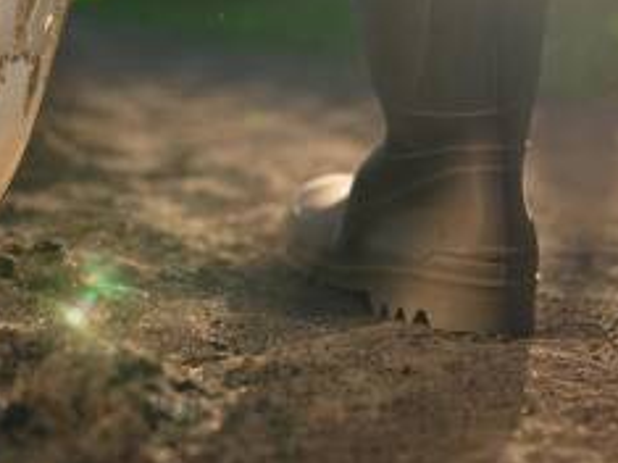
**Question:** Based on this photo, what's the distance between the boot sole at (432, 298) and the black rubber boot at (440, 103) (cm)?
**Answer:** 11.7 cm

